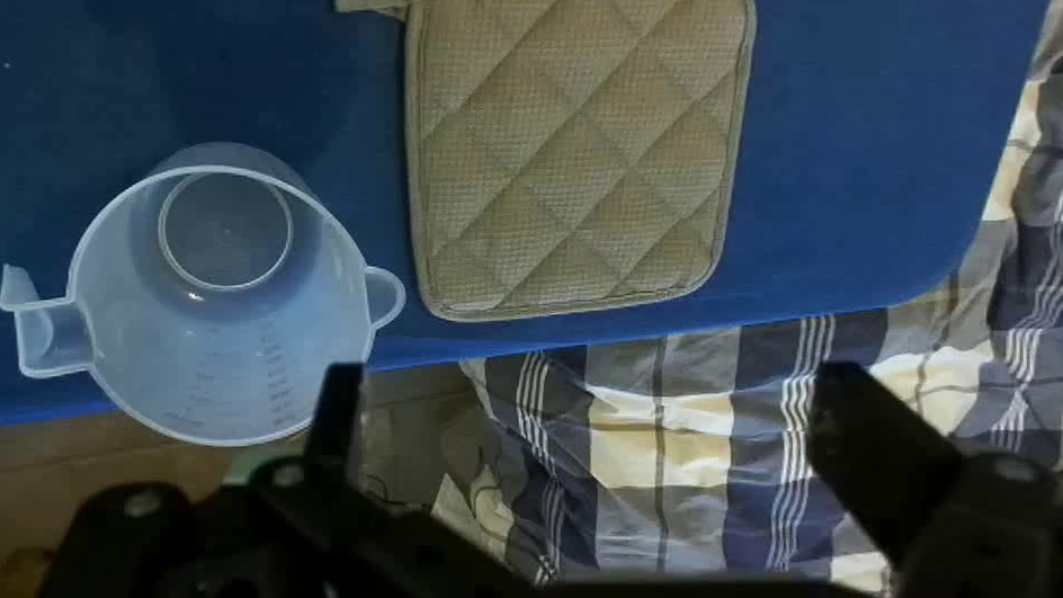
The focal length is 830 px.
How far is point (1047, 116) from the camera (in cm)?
75.5
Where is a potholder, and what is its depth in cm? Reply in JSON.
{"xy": [578, 65], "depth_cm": 47.3}
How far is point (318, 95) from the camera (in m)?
0.45
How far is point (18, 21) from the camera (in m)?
0.41
